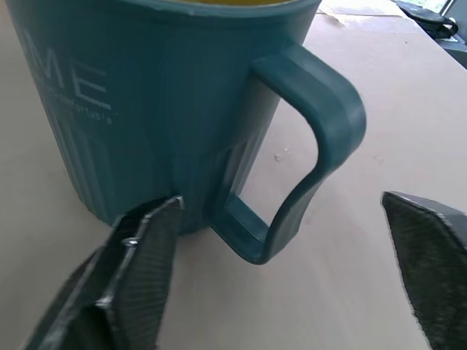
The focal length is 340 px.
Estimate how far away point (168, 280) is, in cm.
8.6
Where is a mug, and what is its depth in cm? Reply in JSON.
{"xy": [161, 88], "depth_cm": 7.3}
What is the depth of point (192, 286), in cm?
11.9
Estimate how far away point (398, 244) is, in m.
0.092
